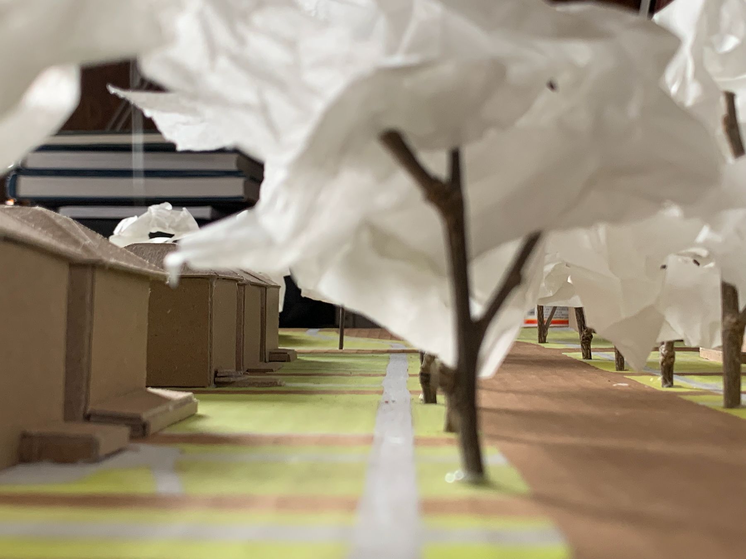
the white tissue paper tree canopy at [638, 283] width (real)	2.8 in
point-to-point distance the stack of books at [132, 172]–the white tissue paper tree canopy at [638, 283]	22.4 in
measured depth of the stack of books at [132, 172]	34.2 in
